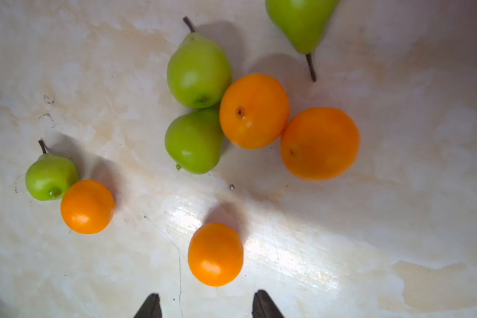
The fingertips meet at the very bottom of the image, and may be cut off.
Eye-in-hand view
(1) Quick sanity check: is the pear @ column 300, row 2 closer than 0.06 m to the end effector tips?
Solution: No
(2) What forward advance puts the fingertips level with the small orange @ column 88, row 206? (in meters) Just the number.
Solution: 0.056
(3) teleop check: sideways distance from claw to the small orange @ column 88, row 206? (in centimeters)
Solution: left 7.2
